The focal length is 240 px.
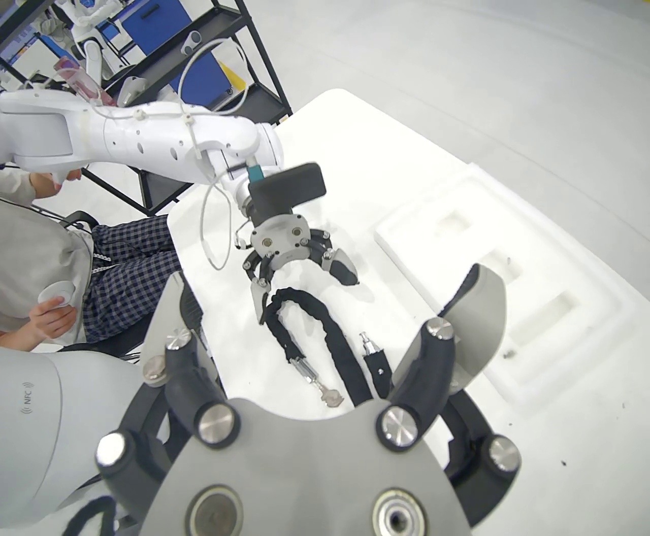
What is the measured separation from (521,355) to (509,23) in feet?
7.498

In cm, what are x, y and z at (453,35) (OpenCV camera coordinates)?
(91.3, -151.1, 152.0)

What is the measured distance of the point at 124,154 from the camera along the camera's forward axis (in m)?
0.328

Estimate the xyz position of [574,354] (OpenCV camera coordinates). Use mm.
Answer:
(307, 115, 266)

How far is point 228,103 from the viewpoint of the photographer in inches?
46.77

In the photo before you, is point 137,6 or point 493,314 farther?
point 137,6

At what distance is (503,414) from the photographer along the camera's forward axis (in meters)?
0.294

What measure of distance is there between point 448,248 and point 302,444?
37.8cm

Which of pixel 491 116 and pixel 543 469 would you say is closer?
pixel 543 469

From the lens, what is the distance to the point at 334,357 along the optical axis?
370mm

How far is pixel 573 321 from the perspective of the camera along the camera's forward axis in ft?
0.924

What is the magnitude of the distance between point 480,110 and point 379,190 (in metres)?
1.247

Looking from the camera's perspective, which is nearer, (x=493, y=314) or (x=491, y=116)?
(x=493, y=314)

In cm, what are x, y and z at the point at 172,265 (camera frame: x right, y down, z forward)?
(-42.2, 2.2, 69.1)

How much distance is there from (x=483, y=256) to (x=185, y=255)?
1.981 ft

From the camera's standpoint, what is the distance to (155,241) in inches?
30.27

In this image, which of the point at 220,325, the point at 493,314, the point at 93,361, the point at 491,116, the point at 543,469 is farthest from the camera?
the point at 491,116

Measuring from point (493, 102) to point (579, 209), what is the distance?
72.6 centimetres

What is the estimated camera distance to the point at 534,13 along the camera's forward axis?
1.401 meters

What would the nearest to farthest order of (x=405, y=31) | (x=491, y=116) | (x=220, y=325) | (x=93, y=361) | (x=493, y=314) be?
1. (x=493, y=314)
2. (x=93, y=361)
3. (x=220, y=325)
4. (x=491, y=116)
5. (x=405, y=31)

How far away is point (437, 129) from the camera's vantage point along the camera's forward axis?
126.3 centimetres

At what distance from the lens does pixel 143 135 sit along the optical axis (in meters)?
0.309

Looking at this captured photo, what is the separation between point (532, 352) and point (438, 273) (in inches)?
5.86
